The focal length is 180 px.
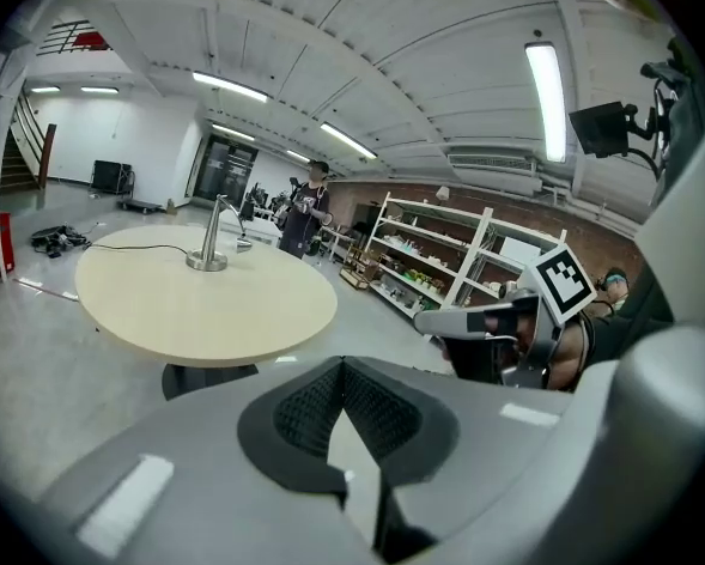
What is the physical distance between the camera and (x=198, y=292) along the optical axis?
397 millimetres

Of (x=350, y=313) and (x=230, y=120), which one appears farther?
(x=230, y=120)

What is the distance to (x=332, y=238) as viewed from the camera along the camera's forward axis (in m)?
5.40

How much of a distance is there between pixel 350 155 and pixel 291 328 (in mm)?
5379

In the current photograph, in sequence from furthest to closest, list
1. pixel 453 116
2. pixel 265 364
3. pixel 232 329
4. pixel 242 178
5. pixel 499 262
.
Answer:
pixel 242 178
pixel 499 262
pixel 453 116
pixel 265 364
pixel 232 329

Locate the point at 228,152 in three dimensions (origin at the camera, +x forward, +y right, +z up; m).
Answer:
(4.090, -3.846, 4.013)

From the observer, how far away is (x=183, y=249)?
21.57 inches

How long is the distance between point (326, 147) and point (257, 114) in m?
2.07

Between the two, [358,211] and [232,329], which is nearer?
[232,329]

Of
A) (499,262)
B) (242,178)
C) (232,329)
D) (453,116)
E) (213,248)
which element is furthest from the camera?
(242,178)

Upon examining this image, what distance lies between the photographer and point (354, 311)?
2530mm

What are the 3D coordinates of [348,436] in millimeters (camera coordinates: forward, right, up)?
(895, -11, -908)

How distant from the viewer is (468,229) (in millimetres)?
2841

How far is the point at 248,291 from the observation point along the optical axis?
20.57 inches

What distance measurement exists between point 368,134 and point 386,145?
0.45 metres

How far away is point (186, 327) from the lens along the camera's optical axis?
0.29 m

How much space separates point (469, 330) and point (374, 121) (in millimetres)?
3632

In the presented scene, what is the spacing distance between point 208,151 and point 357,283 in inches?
238.84

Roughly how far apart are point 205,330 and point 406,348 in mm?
2158

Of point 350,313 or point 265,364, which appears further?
point 350,313

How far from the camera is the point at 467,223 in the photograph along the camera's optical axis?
266.6cm

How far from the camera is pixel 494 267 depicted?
247.3cm

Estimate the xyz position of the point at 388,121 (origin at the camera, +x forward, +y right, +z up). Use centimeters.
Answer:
(230.9, 62.3, 262.0)
